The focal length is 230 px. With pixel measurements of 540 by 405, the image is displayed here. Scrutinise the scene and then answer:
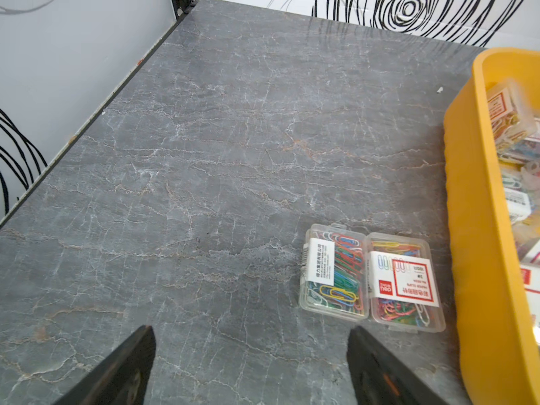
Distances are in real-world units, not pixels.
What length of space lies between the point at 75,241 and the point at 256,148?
21.2 centimetres

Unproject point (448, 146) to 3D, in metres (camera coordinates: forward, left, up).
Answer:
(0.273, -0.199, 0.059)

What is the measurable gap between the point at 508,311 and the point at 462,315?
5.0cm

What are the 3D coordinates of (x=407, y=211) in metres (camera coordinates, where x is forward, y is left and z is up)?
(0.251, -0.143, -0.009)

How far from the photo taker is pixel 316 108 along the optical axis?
316mm

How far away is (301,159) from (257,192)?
67mm

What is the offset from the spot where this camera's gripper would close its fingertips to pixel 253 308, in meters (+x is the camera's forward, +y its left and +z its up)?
(0.101, 0.007, -0.035)

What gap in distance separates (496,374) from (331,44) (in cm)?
41.8

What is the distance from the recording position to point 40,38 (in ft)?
0.86

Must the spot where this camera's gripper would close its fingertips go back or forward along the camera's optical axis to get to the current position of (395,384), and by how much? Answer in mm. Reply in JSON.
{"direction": "back", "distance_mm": 28}

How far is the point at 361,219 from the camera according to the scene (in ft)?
0.80

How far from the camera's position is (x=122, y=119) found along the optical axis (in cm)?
28.4

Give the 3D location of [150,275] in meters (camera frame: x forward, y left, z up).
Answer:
(0.200, 0.111, -0.064)

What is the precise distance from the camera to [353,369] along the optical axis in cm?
9.1

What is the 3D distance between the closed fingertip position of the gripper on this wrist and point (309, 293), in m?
0.10

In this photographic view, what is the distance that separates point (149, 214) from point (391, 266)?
9.09 inches

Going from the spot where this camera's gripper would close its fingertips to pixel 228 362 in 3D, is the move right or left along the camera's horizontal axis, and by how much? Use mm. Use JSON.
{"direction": "left", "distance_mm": 25}

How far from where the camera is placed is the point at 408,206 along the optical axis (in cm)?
25.4

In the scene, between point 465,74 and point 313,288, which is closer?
point 313,288

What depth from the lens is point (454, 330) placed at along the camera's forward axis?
0.20 metres

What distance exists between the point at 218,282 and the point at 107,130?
0.23 metres

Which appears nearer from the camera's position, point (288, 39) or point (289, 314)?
point (289, 314)

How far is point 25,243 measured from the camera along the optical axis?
0.20 m

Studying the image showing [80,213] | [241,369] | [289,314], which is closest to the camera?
[241,369]

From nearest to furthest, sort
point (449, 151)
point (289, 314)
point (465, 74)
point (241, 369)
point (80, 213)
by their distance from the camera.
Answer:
point (241, 369) < point (289, 314) < point (80, 213) < point (449, 151) < point (465, 74)

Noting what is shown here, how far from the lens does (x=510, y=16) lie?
402 millimetres

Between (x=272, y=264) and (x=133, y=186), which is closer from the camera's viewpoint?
(x=272, y=264)
